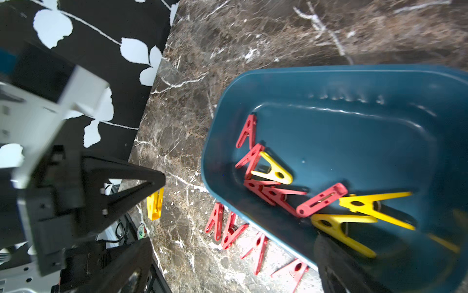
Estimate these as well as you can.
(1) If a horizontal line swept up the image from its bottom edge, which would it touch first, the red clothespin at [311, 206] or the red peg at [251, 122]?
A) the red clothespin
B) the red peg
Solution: A) the red clothespin
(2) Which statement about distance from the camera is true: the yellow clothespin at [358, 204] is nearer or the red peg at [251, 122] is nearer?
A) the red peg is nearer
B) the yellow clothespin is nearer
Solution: B) the yellow clothespin is nearer
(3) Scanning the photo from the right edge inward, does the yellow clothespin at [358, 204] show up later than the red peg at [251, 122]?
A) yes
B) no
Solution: B) no
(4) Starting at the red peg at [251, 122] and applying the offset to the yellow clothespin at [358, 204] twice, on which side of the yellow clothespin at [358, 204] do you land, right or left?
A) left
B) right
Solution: B) right
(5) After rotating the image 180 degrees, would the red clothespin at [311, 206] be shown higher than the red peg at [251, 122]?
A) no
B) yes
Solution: B) yes
